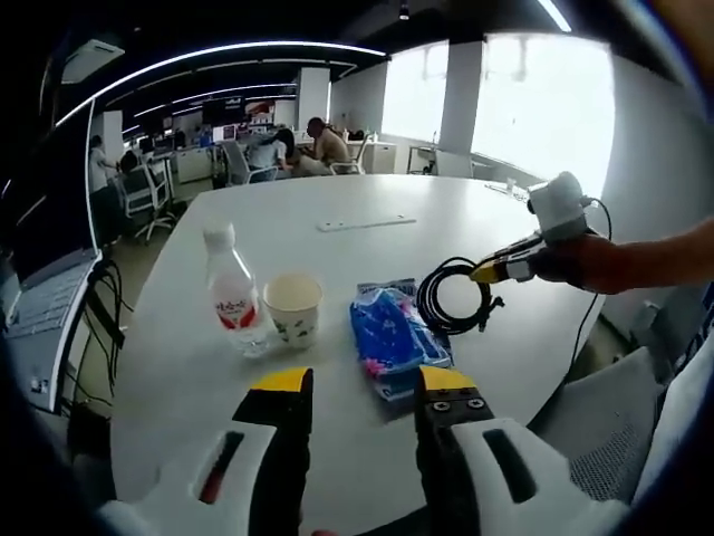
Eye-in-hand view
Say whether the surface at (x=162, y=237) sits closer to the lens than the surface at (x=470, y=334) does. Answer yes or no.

No

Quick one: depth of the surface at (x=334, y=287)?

About 0.404 m

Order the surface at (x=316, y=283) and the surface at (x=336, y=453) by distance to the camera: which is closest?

The surface at (x=336, y=453)

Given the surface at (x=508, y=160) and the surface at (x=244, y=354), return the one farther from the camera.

The surface at (x=508, y=160)

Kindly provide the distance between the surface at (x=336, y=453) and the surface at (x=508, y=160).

About 3.029 m

